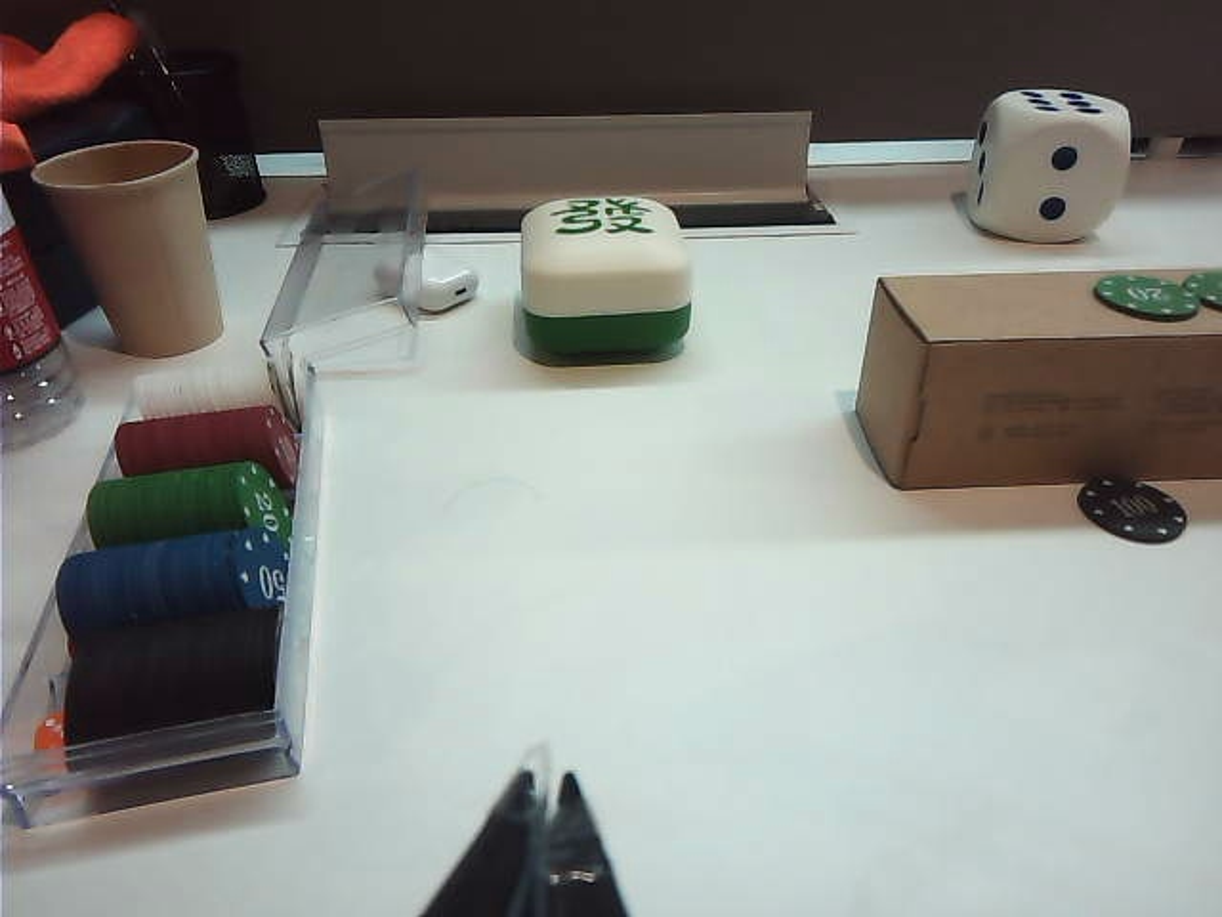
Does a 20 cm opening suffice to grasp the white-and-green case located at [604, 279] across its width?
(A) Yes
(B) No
A
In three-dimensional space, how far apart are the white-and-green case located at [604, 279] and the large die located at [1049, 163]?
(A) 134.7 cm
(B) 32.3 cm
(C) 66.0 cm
B
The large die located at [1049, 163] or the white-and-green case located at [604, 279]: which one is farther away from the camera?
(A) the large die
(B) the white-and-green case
A
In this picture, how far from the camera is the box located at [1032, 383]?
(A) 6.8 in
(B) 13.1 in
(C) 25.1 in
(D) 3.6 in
B
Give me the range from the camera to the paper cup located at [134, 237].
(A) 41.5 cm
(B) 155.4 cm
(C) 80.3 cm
A
